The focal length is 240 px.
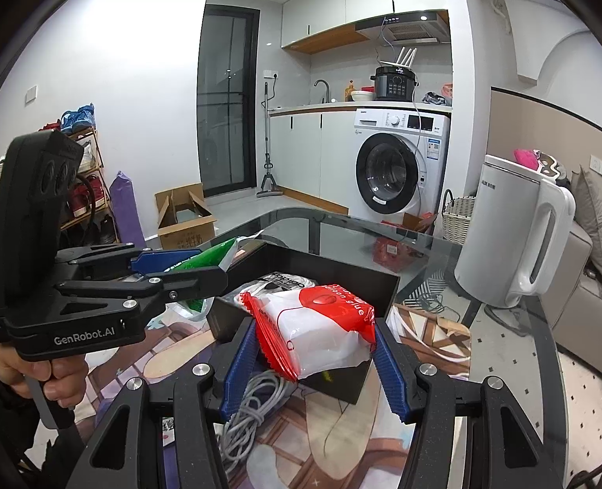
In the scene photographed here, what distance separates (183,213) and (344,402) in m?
1.324

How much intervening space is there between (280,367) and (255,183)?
100.01 inches

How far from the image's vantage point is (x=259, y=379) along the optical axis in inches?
7.70

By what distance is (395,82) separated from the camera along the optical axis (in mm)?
1149

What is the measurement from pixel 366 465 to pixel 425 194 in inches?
51.55

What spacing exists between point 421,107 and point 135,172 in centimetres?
170.7

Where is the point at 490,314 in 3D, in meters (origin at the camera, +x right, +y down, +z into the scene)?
(0.868, 0.305, 0.817)

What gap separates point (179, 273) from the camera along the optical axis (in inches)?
5.03

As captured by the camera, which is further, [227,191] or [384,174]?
[227,191]

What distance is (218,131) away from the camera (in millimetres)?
2046

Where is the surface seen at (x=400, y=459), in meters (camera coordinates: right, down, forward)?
(0.078, 0.172, 0.123)

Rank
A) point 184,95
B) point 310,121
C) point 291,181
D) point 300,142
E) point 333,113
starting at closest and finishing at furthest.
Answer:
point 184,95 → point 333,113 → point 310,121 → point 300,142 → point 291,181

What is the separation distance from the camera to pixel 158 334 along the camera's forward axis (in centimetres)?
25.2

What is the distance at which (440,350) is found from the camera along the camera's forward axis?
0.224 m

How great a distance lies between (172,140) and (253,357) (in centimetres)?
158.0

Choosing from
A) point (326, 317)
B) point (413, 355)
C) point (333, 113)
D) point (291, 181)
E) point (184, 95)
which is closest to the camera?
point (413, 355)

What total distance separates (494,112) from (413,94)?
1.969ft

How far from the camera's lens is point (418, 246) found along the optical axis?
487mm

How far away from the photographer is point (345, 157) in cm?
164.9

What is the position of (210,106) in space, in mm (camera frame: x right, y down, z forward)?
(-859, -1313, 1889)

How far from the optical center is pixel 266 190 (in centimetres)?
246.5

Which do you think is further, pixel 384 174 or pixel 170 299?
pixel 384 174
